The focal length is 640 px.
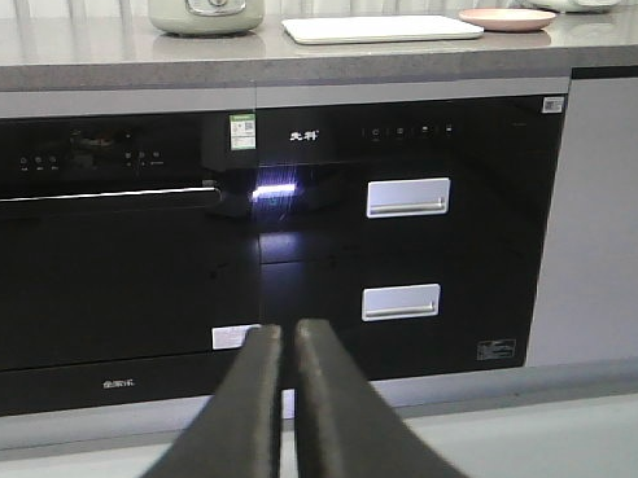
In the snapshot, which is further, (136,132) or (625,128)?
(625,128)

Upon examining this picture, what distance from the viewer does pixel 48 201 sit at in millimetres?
1097

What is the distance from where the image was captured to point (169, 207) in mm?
1153

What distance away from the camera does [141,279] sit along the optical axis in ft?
3.985

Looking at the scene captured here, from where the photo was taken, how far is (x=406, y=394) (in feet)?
4.884

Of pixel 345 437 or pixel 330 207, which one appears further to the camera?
pixel 330 207

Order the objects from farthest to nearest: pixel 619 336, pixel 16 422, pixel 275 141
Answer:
pixel 619 336
pixel 16 422
pixel 275 141

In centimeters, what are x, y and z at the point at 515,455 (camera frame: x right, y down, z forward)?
(41.1, 45.4, 140.4)

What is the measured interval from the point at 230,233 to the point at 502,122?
0.559 m

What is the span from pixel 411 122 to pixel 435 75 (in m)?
0.093

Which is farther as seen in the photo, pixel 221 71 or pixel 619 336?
pixel 619 336

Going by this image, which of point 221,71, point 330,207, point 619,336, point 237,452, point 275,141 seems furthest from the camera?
point 619,336

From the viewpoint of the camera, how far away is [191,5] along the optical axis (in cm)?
121.2

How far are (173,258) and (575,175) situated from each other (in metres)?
0.807

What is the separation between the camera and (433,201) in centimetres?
127.2

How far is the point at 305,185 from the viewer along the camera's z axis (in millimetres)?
1203

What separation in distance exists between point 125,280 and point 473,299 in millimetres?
727

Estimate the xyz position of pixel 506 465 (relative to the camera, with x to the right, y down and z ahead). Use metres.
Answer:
(0.384, 0.467, 1.377)

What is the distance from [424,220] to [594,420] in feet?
2.100

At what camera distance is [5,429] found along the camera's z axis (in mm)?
1318

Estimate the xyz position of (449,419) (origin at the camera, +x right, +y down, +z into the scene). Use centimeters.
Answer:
(29.3, 40.7, 149.5)

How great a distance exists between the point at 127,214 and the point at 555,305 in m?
0.929

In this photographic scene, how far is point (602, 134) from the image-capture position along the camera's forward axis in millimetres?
1265
